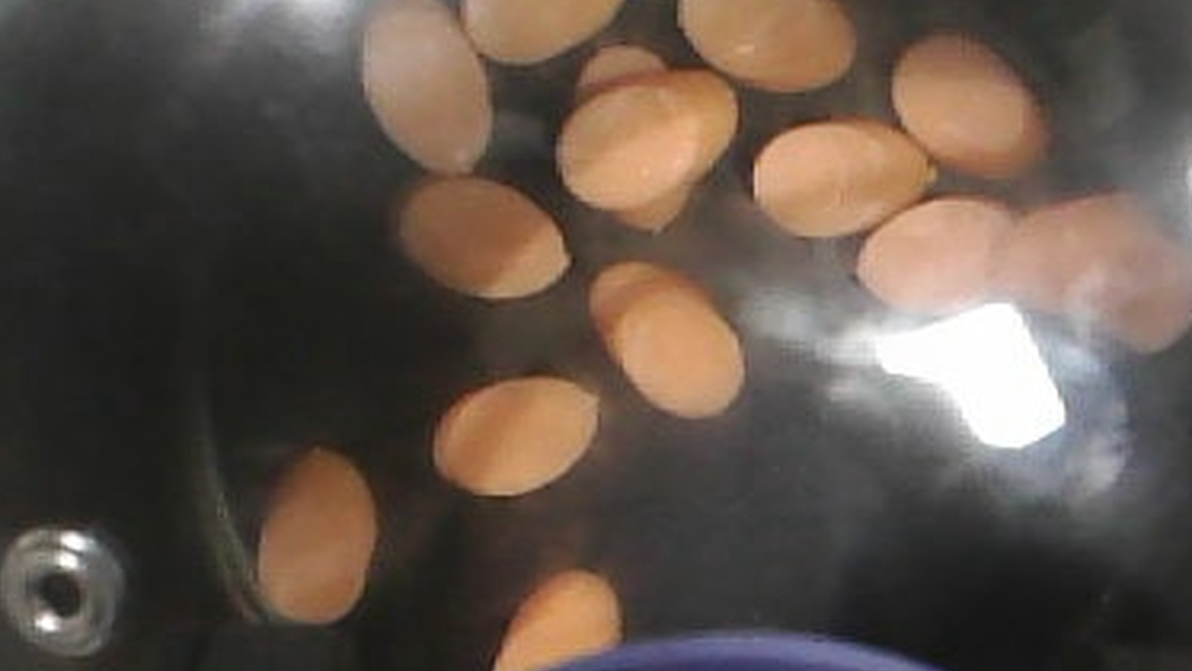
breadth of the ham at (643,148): 19 mm
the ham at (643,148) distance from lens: 220 mm
